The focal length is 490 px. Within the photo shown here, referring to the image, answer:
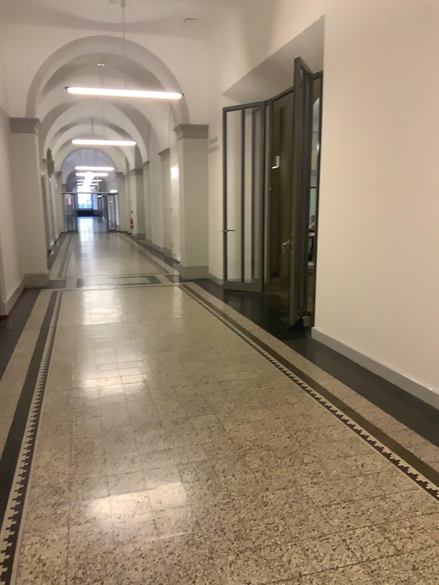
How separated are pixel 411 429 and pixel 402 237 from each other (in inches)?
59.3

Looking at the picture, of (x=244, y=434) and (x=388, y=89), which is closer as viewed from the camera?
(x=244, y=434)

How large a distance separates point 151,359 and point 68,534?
2.50 meters

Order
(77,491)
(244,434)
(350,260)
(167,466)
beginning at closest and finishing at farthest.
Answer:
(77,491), (167,466), (244,434), (350,260)

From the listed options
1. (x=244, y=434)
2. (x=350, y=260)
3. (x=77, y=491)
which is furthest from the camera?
(x=350, y=260)

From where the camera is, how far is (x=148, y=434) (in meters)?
3.22

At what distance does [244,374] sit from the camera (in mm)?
4301

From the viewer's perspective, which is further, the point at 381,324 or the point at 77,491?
the point at 381,324

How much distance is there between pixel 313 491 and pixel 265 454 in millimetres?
439

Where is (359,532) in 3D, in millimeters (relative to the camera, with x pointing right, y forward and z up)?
(651, 2254, -1143)

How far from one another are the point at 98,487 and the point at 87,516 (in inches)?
10.1

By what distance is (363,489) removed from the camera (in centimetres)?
259

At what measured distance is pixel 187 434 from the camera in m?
3.22

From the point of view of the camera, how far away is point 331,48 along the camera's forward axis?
489 cm

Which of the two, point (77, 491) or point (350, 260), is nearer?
point (77, 491)

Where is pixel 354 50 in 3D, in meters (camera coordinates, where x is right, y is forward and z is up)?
(1.25, 4.47, 2.17)

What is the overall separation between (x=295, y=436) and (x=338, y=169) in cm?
279

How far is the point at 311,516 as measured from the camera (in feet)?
7.79

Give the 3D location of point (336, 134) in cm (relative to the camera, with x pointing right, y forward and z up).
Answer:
(117, 484, 151)

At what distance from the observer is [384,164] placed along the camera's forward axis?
4.08 meters

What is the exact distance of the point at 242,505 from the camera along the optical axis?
2.47 meters

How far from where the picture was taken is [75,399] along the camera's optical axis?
3.76 m

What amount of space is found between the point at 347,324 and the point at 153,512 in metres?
2.99
